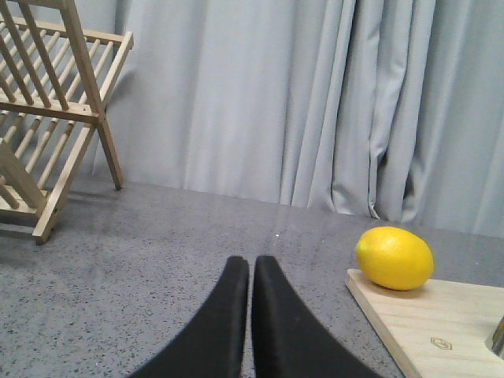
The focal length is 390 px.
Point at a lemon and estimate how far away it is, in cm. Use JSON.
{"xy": [396, 259], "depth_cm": 39.0}
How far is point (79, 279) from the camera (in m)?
0.374
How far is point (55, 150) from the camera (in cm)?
52.3
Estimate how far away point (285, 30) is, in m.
0.732
